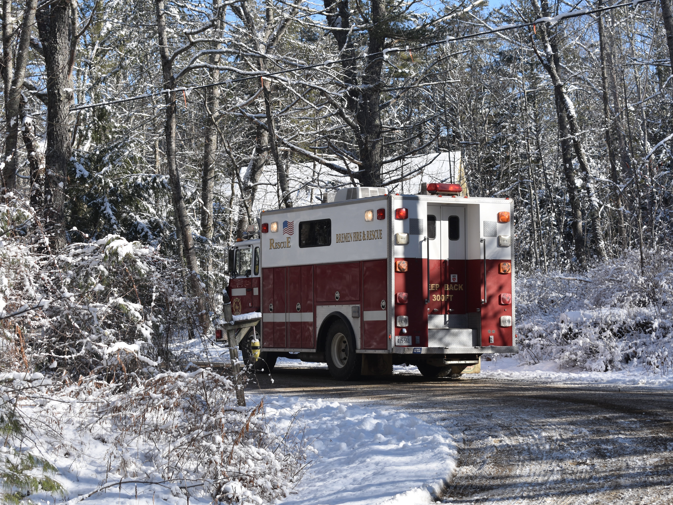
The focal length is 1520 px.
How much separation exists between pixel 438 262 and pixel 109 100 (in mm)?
24994

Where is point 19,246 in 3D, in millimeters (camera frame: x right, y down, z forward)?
(-3138, -61, 15005)

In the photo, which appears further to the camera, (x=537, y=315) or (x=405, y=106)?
(x=405, y=106)

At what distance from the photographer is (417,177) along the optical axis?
7343 cm

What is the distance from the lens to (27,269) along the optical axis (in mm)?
15520

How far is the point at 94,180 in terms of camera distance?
47292mm

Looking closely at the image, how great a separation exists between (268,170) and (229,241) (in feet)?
12.3

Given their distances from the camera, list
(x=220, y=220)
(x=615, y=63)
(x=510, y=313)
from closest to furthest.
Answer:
(x=510, y=313)
(x=615, y=63)
(x=220, y=220)

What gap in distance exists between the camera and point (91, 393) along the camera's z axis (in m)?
14.6

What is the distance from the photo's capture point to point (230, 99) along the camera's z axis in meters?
55.6

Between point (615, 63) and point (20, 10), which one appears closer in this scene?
point (20, 10)

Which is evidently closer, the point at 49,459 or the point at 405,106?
the point at 49,459

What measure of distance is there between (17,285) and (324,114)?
36.3 m

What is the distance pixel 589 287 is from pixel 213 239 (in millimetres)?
36963

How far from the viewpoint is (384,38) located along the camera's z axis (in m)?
43.9

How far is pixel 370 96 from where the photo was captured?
1793 inches

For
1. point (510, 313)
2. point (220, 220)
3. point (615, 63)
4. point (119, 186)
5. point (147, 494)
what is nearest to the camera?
point (147, 494)

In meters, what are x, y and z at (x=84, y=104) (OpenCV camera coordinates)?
(-7.45, -4.37, 44.85)

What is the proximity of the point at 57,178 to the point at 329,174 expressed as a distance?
2418 cm

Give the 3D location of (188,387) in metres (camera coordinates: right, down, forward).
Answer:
(-1.33, 1.21, 13.56)

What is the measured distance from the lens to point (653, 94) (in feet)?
188

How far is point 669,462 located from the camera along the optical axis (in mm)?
12769

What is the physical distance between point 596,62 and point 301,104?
848 inches
